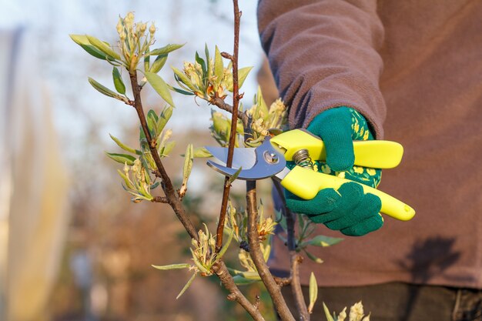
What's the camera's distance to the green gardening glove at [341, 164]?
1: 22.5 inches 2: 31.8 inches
2
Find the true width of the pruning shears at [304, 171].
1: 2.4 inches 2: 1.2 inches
1
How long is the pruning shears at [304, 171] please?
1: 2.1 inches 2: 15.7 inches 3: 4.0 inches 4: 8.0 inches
4
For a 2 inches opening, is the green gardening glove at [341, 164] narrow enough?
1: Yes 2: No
2
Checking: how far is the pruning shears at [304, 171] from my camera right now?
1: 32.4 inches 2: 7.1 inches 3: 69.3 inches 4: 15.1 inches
1
